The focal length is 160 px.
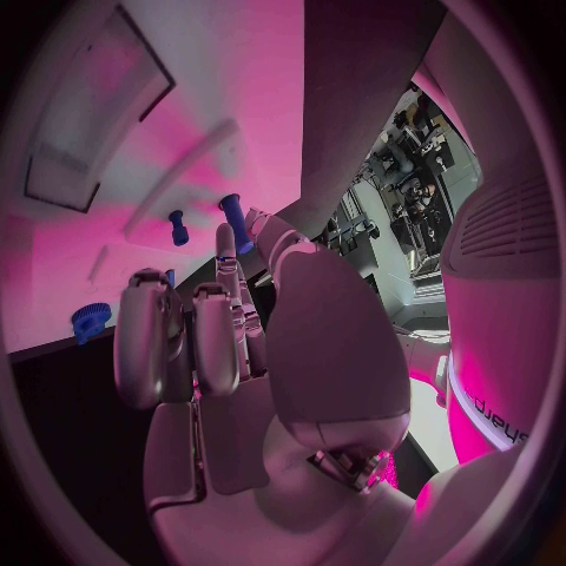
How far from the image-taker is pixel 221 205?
5.30 inches

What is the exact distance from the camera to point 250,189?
14.4 cm

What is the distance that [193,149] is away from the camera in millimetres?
75

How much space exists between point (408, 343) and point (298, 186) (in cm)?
42.6

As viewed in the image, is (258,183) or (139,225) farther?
(258,183)

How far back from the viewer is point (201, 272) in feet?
0.900

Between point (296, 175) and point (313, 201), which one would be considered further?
point (313, 201)

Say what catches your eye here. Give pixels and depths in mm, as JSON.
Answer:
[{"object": "blue peg", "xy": [236, 223], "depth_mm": 130}]

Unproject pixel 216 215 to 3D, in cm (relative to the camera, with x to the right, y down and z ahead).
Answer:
(-6.2, -5.4, 14.7)

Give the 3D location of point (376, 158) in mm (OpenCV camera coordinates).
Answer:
(1525, -1552, 1917)

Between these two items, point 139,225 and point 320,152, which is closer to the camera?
point 139,225

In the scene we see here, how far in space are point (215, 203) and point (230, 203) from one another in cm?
1.4

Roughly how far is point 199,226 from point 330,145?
160 mm

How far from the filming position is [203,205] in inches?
4.78

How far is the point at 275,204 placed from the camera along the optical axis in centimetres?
21.0

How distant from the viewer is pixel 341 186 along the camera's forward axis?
28.1cm

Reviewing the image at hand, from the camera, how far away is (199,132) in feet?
0.225
